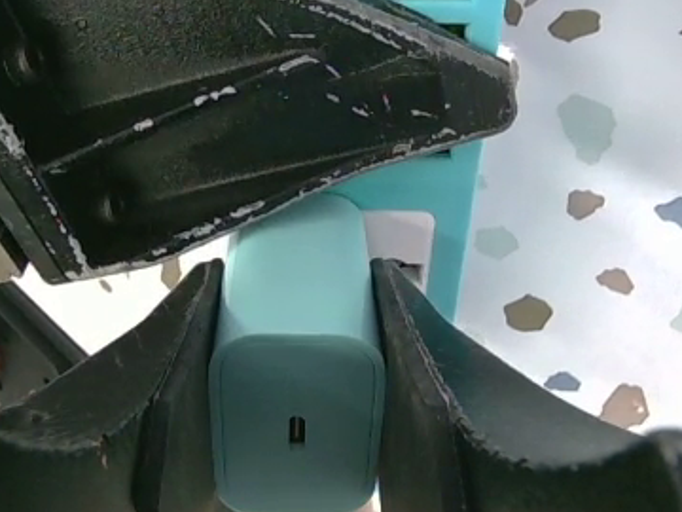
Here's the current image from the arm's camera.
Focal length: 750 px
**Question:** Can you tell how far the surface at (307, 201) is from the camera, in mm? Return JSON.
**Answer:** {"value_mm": 142}

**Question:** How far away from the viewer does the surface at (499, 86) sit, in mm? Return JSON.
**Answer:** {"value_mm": 124}

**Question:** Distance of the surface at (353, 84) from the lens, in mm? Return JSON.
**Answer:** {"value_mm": 119}

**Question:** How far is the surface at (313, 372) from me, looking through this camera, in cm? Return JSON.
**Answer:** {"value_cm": 11.5}

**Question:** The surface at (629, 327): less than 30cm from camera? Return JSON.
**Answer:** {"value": true}

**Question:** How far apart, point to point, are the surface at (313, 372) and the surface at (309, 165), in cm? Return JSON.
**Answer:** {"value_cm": 3.5}

